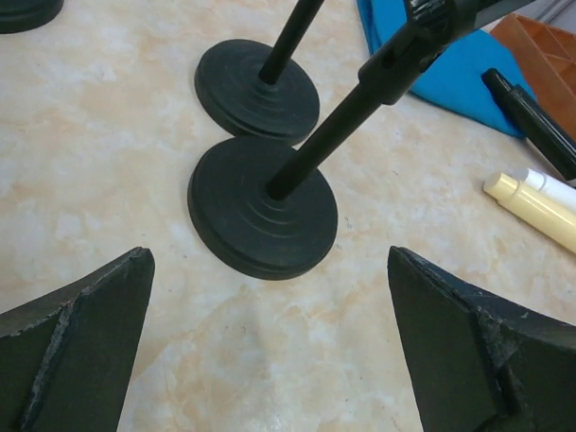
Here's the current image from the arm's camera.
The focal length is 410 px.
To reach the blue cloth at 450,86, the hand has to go right.
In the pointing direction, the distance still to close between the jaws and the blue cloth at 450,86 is 13 in.
